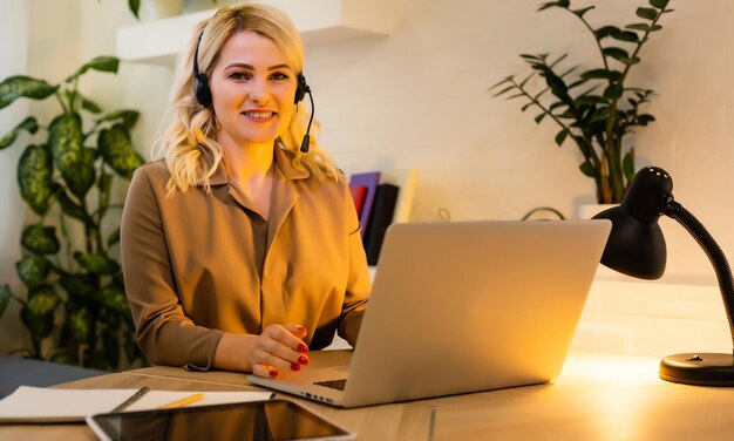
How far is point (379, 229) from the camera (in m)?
3.338
